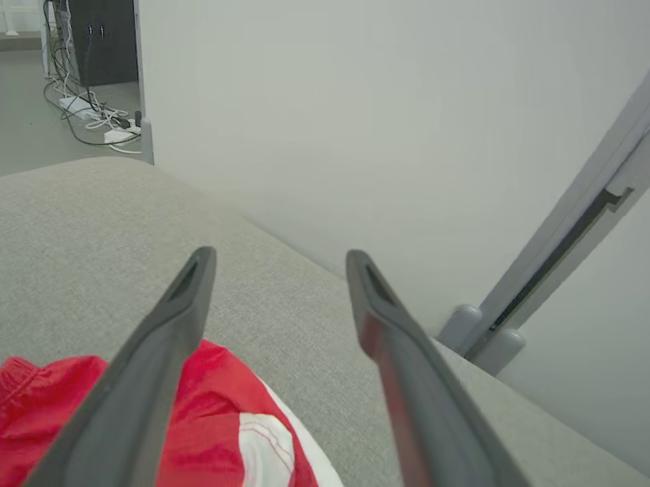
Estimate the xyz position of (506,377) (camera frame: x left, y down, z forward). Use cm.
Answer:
(-30.8, 22.9, 59.6)

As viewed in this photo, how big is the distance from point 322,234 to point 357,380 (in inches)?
17.85

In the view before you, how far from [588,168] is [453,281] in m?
0.241

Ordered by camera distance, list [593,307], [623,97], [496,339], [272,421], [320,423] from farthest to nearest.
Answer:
[496,339], [593,307], [623,97], [320,423], [272,421]

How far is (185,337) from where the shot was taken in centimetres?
7.7

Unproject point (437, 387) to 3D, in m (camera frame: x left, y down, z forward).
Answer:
(-0.022, 0.028, 0.067)

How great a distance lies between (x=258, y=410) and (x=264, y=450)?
0.029 metres

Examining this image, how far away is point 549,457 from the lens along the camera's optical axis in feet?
0.889

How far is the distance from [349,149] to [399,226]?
0.162m

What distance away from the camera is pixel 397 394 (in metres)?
0.071

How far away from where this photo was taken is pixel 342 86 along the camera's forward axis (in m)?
0.552

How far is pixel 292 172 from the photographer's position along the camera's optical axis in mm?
686

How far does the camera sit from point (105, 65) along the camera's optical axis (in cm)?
161.8

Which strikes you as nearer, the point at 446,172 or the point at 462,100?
the point at 462,100

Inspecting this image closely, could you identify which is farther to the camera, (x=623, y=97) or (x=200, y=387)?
(x=623, y=97)

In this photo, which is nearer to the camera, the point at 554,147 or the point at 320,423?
the point at 320,423

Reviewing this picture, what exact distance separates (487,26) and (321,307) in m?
0.400

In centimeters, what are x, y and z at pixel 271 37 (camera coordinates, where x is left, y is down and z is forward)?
(9.7, -37.9, 58.6)

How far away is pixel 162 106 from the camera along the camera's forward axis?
851 mm

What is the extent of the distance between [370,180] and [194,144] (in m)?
0.511

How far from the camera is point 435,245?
57.3 cm

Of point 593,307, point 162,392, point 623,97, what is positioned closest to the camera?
point 162,392

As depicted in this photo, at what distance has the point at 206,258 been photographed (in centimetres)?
9.5
